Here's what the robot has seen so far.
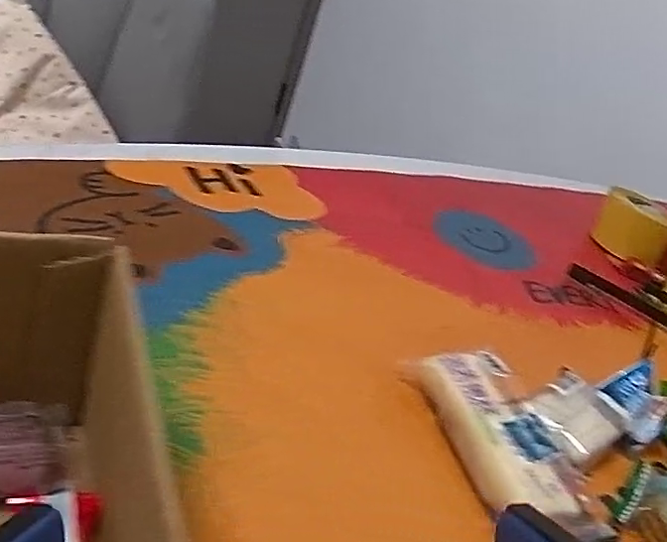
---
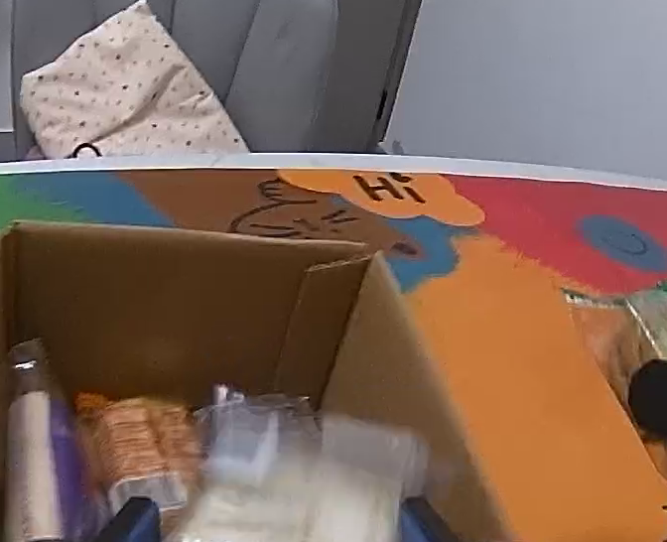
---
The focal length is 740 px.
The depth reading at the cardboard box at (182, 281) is 29.6cm.
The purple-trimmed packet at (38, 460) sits 22.6cm from the camera.
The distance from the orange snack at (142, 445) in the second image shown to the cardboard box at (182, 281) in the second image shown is 6.8cm.
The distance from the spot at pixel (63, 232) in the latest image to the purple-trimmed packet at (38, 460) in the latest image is 9.0cm.
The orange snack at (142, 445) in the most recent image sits 27.6cm from the camera.
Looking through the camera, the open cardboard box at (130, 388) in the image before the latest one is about 22.5cm away.
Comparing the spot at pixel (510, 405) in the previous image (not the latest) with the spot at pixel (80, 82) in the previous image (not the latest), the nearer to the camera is the spot at pixel (510, 405) in the previous image (not the latest).
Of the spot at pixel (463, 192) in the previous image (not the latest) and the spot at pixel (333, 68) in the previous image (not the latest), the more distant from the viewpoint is the spot at pixel (333, 68) in the previous image (not the latest).
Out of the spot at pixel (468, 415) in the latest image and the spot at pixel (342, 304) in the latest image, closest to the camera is the spot at pixel (342, 304) in the latest image.
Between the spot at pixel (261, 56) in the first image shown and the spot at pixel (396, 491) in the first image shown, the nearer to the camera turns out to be the spot at pixel (396, 491) in the first image shown.
